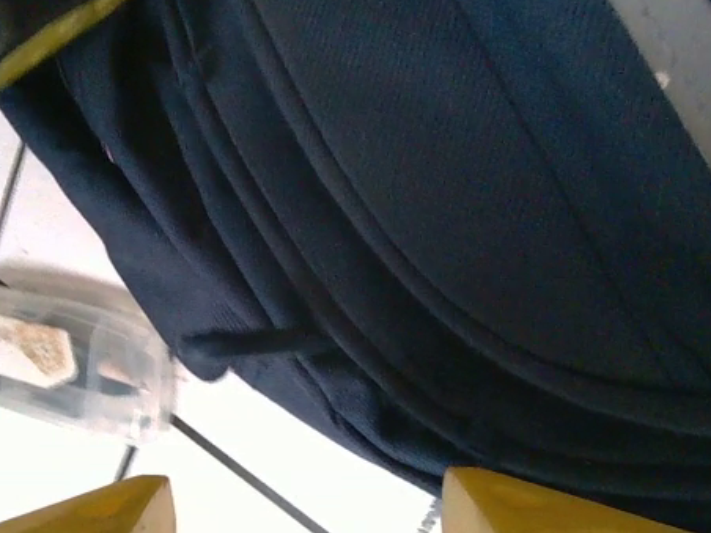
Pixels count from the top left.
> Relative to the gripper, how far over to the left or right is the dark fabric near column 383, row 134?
right: 0.014 m
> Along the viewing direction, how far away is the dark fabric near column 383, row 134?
approx. 0.112 m
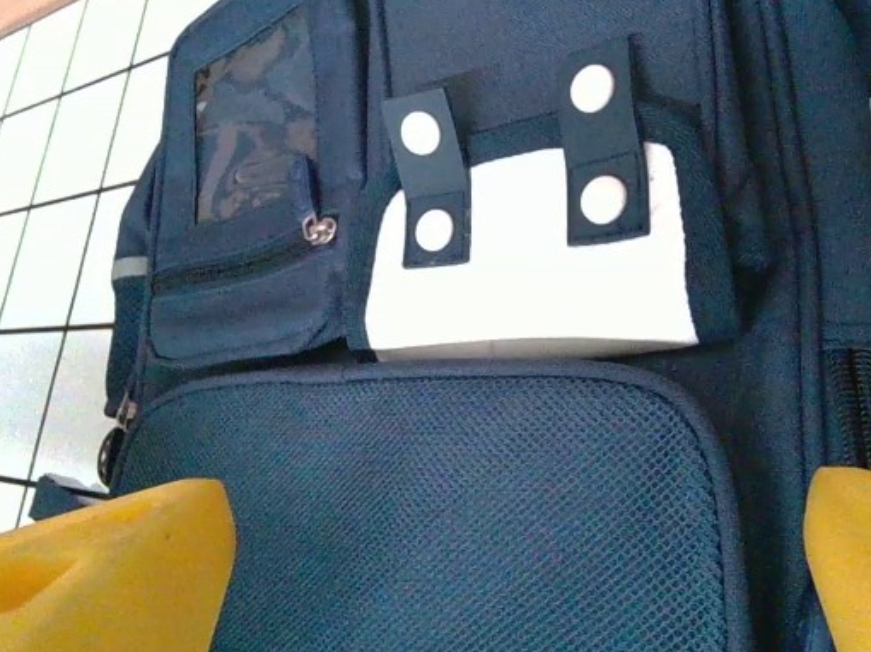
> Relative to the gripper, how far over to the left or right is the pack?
right: 0.022 m
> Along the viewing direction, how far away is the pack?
approx. 0.184 m
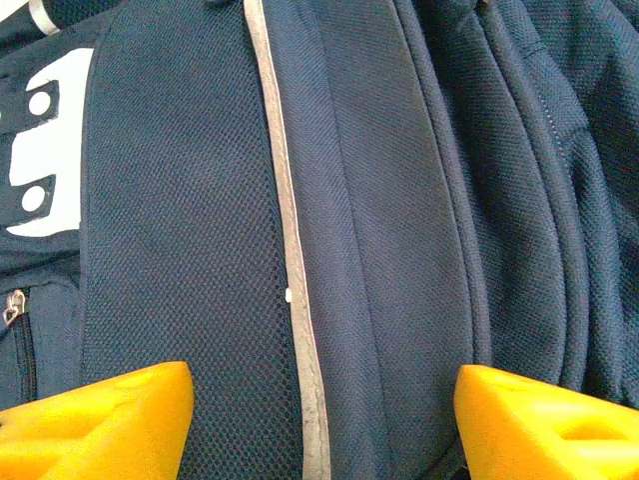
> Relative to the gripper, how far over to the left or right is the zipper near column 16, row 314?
left: 0.150 m
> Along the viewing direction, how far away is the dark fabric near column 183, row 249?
approx. 0.137 m
